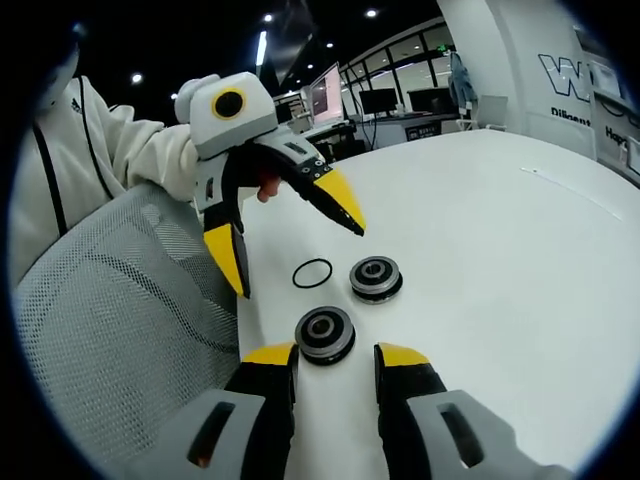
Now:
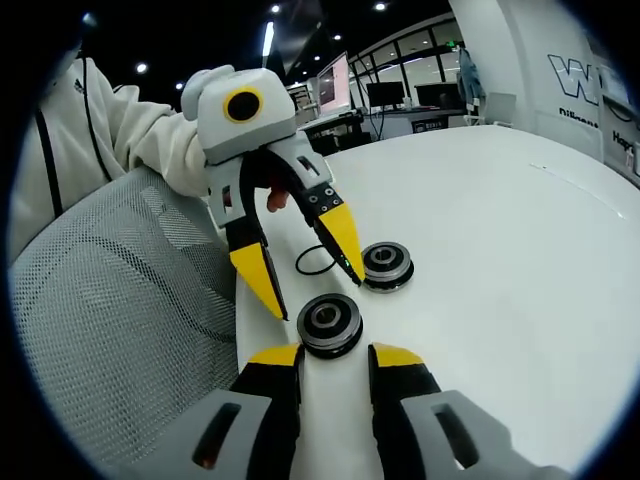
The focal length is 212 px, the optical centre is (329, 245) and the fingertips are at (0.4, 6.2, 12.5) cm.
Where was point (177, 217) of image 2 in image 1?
[174, 229]
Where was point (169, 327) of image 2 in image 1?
[173, 339]
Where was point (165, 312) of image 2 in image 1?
[169, 324]
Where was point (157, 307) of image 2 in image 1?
[160, 319]
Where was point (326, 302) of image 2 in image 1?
[321, 314]
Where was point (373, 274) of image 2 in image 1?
[364, 287]
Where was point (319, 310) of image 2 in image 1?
[314, 322]
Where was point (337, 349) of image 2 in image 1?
[332, 356]
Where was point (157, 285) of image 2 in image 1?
[161, 300]
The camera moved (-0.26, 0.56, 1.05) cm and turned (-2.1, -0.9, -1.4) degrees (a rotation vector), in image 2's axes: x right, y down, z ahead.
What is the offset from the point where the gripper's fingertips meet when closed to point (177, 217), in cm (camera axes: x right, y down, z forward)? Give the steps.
Match in image 1: (174, 229)
Lens distortion: too large to triangulate
Depth ≈ 23.0 cm
Right of the camera ≈ -20.4 cm
Down from the camera ≈ -3.8 cm
Offset = (right, down, depth) − fingertips = (-20.4, -3.8, 23.0) − (0.4, 6.2, 12.5) = (-20.8, -10.0, 10.5) cm
Between the fingers? no
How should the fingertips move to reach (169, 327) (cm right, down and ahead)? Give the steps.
Match in image 1: (173, 339)
Lens distortion: too large to triangulate
Depth ≈ 14.2 cm
Right of the camera ≈ -14.6 cm
Down from the camera ≈ 7.5 cm
Offset = (right, down, depth) − fingertips = (-14.6, 7.5, 14.2) − (0.4, 6.2, 12.5) = (-15.0, 1.3, 1.7) cm
Between the fingers? no
